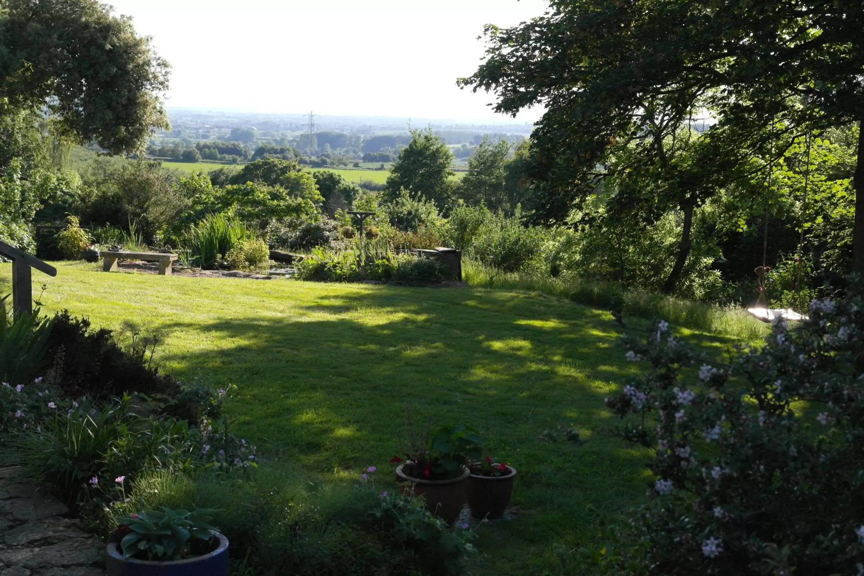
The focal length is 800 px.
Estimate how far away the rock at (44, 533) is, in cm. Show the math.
Opposite edges: (3, 540), (84, 532)
True span ~ 36.0 cm
Span in pixels = sqrt((84 - 3)**2 + (540 - 532)**2) = 81 px
Depth = focal length * true span / span in pixels = 800 * 36.0 / 81 = 355.6 cm
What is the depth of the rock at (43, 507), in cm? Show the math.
Opposite edges: (12, 514), (67, 508)
True span ~ 26.6 cm
Span in pixels = sqrt((67 - 12)**2 + (514 - 508)**2) = 55 px
Depth = focal length * true span / span in pixels = 800 * 26.6 / 55 = 386.9 cm
